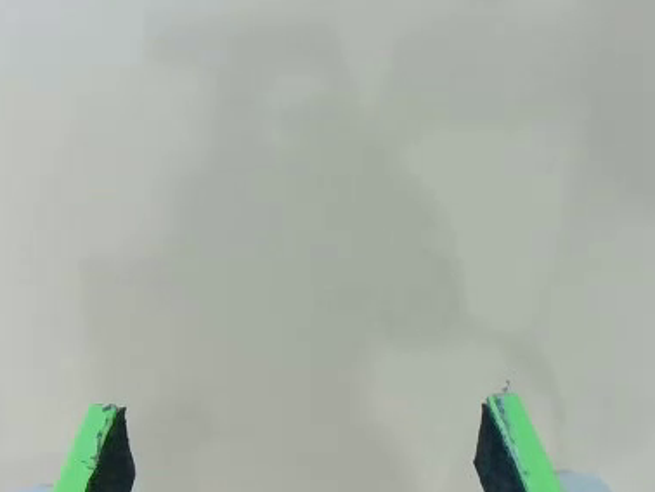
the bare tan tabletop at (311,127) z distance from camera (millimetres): 266
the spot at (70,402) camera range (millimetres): 259
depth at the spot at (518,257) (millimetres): 254
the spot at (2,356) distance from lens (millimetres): 263
